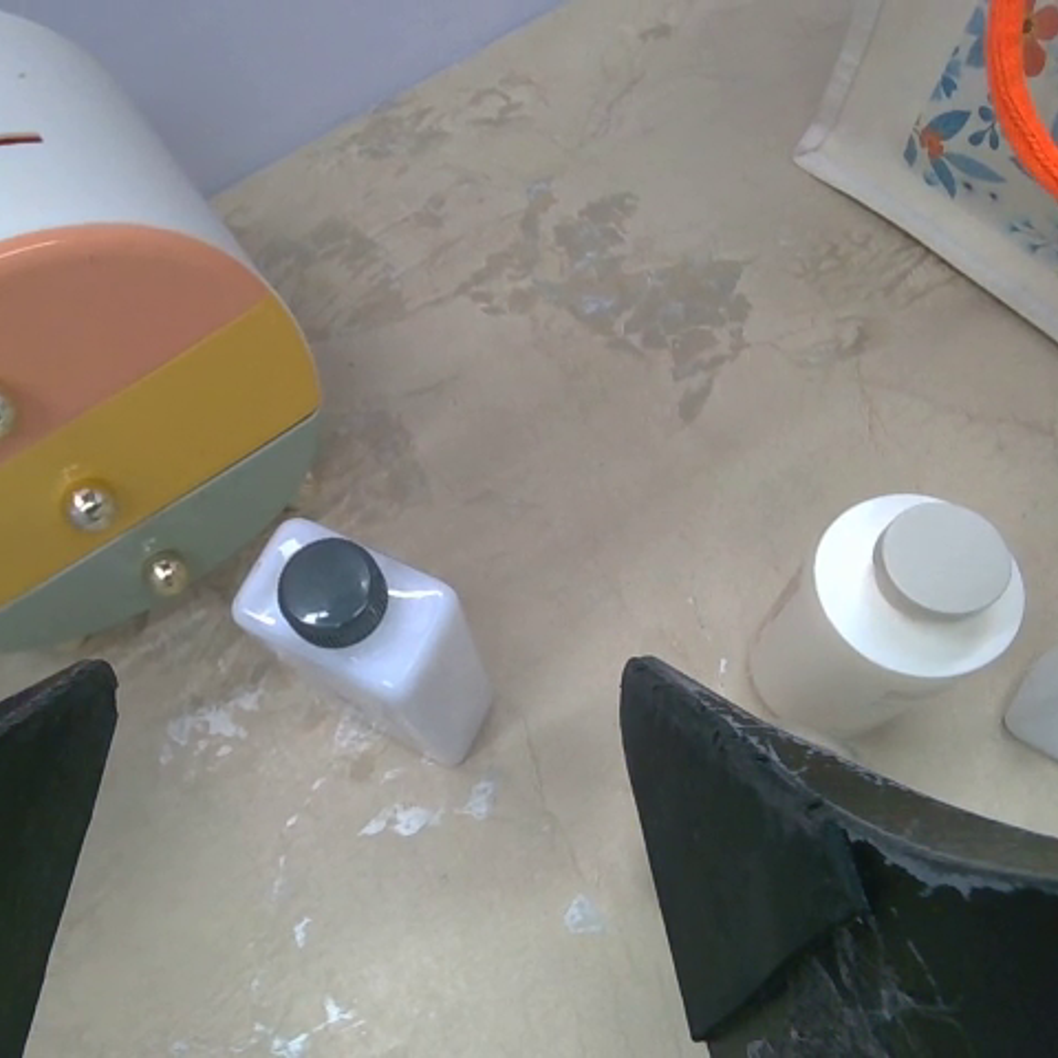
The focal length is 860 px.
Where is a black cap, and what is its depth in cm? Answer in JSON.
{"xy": [329, 583], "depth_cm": 28.2}
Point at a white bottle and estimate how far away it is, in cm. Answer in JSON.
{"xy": [902, 605], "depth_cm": 28.2}
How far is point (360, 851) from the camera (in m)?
0.421
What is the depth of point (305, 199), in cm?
59.6
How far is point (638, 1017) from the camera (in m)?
0.375
